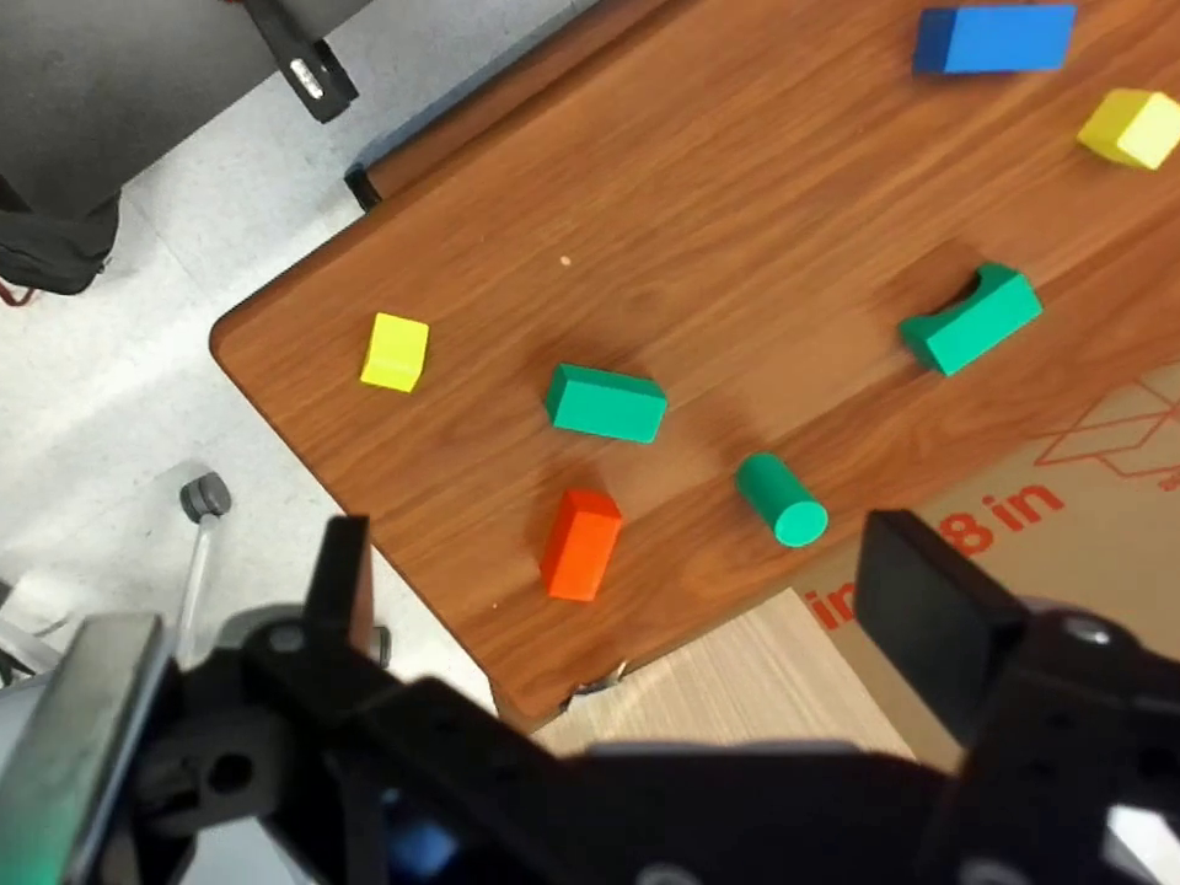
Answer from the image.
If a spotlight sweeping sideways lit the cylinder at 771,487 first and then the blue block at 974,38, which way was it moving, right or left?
right
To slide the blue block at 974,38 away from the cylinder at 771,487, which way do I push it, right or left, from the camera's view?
right
